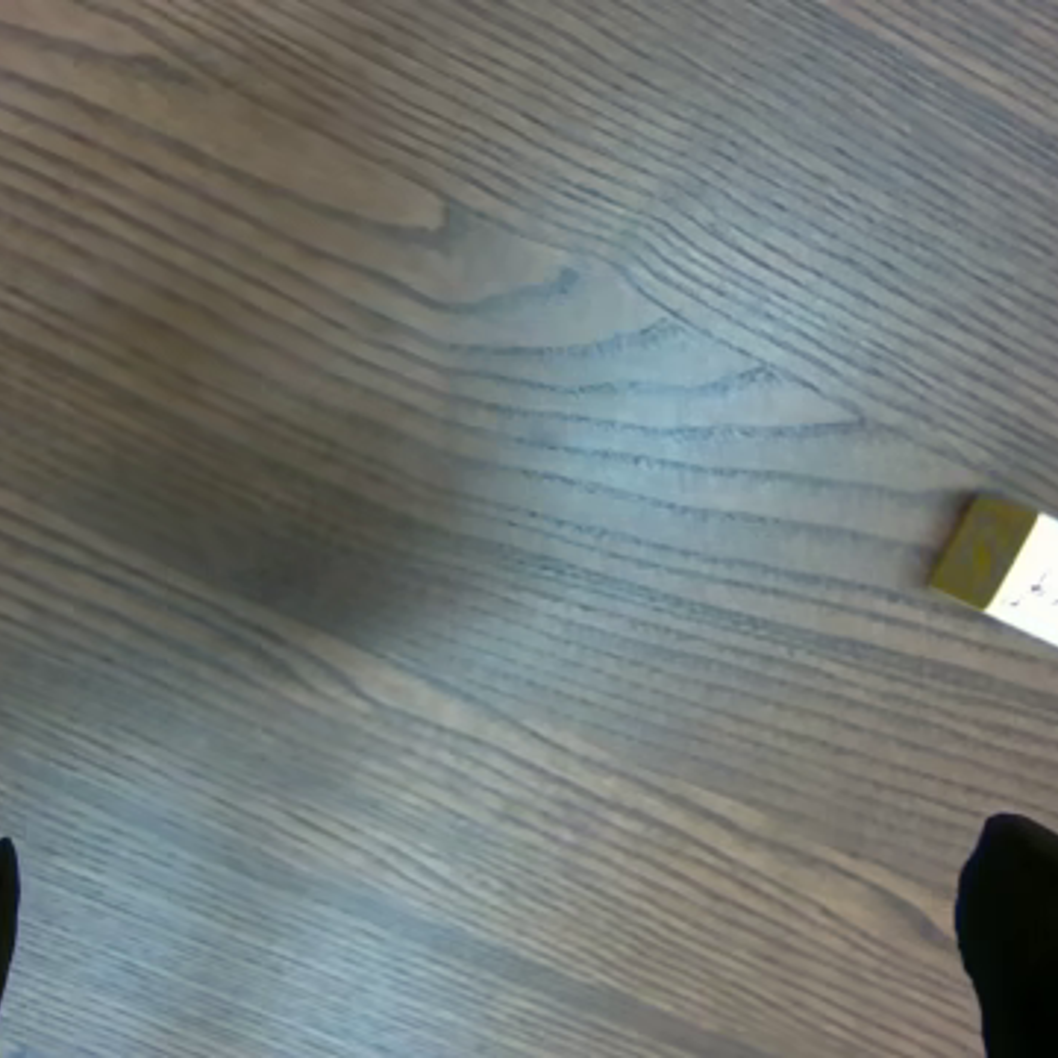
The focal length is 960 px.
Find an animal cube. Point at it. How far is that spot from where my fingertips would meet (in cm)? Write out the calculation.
Where the fingertips would meet: at (444, 869), depth ≈ 9.5 cm
Animal cube: at (1027, 568), depth ≈ 25.0 cm
Forward = object depth − fingertip depth = 25.0 − 9.5 = 15.5 cm
Right of the fingertips ≈ 15.2 cm
Down from the fingertips ≈ -2.4 cm
Total distance = √(forward² + right² + down²) = √(15.5² + 15.2² + (-2.4)²) = 21.8 cm
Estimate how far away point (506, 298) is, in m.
0.26
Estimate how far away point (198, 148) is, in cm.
24.9
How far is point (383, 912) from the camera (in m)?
0.29
